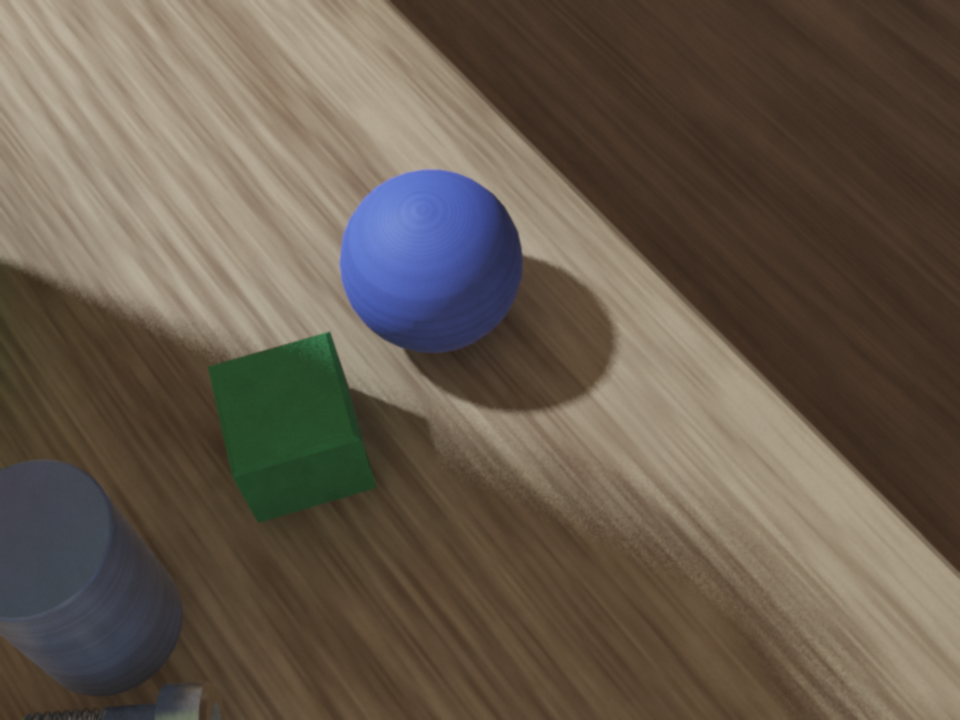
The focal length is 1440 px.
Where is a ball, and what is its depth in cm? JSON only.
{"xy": [431, 261], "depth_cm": 29.3}
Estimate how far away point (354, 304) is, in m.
0.307
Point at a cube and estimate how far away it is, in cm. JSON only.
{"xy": [291, 427], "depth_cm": 28.9}
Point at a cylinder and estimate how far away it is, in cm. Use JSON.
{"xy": [80, 582], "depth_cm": 25.2}
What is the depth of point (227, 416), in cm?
29.2
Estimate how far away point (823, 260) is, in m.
0.802
